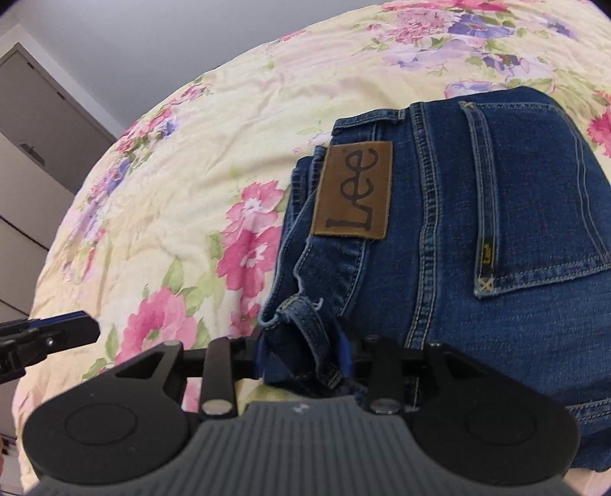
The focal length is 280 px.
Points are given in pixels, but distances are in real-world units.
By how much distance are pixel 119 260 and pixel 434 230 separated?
42.0 centimetres

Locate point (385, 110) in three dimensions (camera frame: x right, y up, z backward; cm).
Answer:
(6.3, 11.2, -19.2)

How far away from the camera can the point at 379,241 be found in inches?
6.65

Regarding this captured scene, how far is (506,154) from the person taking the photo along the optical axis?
141mm

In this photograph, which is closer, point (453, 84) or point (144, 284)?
point (453, 84)

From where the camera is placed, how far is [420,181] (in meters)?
0.167

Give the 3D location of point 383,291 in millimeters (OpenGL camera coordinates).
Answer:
(43, -18, -147)

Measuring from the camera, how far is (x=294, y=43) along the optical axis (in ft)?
1.592

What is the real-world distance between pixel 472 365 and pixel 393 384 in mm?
27

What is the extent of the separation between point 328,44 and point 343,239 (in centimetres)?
44.7

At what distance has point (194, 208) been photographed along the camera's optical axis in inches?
13.29

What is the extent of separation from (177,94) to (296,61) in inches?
20.19

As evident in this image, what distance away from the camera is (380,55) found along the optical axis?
1.061ft

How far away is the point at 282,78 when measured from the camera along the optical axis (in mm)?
414

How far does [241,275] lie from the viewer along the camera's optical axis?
0.248 metres

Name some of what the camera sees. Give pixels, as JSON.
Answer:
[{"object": "grey wardrobe", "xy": [34, 126]}]

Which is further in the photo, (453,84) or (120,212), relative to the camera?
(120,212)

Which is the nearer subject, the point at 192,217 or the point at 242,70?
the point at 192,217
